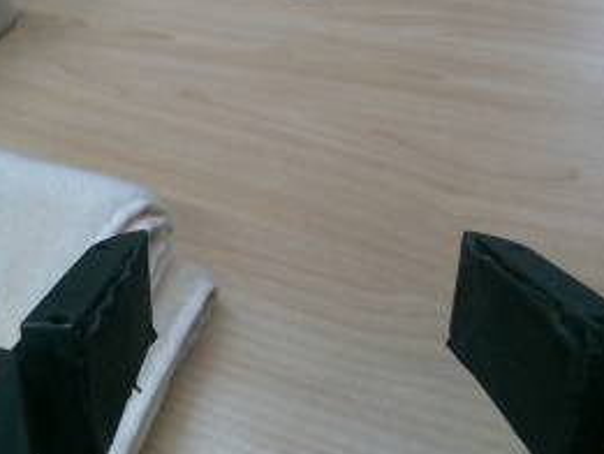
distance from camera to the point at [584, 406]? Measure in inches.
2.8 in
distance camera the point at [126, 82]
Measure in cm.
30.2 cm
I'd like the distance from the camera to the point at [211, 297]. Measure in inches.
7.6 in
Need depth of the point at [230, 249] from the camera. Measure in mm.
221 mm
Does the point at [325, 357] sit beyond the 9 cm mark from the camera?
yes
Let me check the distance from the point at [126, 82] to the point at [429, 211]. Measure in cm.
19.7 cm
